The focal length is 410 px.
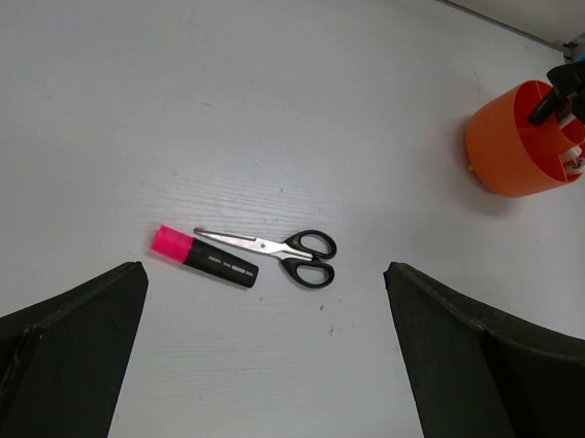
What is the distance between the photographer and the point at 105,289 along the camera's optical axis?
11.5 centimetres

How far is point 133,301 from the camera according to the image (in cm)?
13.6

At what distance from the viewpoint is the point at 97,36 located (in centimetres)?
39.9

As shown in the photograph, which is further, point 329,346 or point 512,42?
point 512,42

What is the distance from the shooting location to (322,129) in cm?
49.5

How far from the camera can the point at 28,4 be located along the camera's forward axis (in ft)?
1.234

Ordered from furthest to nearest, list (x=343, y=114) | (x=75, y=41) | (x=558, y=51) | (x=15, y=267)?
(x=558, y=51) > (x=343, y=114) > (x=75, y=41) > (x=15, y=267)

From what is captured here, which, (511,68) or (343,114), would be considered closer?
(343,114)

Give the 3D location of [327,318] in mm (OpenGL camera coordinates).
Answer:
(38, -108, -436)

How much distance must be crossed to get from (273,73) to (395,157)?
191 mm

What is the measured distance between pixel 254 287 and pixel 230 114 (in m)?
0.189

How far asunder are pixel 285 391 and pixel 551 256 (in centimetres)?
48.8

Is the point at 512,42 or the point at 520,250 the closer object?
the point at 520,250

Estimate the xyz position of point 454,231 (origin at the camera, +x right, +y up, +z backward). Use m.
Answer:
(0.220, -0.017, -0.552)

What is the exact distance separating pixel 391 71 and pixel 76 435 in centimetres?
57.7

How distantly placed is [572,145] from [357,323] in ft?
1.189

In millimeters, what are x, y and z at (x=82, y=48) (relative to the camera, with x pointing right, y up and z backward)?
(-206, 167, -389)

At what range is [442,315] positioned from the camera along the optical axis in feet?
0.332

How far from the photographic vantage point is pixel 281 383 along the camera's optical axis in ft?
1.300

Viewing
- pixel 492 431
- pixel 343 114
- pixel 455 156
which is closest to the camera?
pixel 492 431

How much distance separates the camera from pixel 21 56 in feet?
1.189

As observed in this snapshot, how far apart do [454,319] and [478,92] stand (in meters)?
0.654

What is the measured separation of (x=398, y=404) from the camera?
0.449 m
